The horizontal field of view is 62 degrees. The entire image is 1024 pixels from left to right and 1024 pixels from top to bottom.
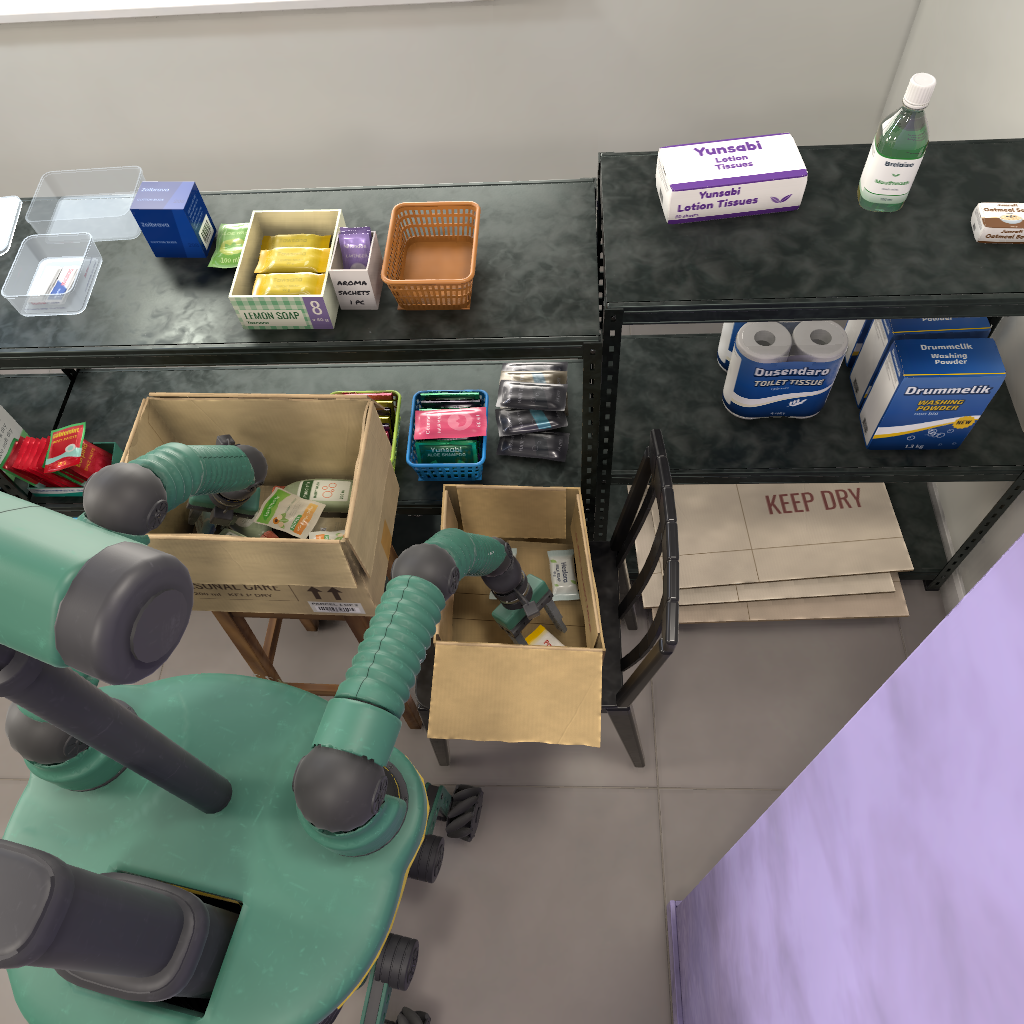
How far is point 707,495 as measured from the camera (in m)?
2.249

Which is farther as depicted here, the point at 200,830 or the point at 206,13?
the point at 206,13

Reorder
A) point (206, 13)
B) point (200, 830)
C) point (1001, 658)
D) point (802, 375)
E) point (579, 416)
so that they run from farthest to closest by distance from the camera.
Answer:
point (206, 13)
point (579, 416)
point (802, 375)
point (200, 830)
point (1001, 658)

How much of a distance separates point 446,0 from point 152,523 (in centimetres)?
193.4

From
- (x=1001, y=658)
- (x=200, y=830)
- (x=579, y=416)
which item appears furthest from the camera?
(x=579, y=416)

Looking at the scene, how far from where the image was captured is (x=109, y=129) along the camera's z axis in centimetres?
273.5

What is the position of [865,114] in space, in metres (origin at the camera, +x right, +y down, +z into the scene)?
(1.096, -1.232, 2.620)

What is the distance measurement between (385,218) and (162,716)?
91.4 cm

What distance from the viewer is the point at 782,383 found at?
1.731 m

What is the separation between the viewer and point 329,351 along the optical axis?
136.9 cm

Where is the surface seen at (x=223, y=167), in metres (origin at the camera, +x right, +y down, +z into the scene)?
(-0.972, -1.161, 2.847)

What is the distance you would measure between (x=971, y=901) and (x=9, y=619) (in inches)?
23.79

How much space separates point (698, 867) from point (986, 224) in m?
1.414

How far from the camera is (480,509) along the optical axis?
173.4cm

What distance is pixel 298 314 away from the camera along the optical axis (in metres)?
1.356

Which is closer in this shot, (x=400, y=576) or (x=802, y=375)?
(x=400, y=576)

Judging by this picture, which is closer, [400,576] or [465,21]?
[400,576]

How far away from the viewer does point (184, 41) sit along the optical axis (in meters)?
2.480

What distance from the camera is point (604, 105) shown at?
2618 millimetres

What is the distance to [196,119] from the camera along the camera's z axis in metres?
2.696

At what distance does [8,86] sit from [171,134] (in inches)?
18.88

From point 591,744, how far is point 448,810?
23.67 inches

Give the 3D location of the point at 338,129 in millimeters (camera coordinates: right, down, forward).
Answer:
(-557, -1228, 2713)
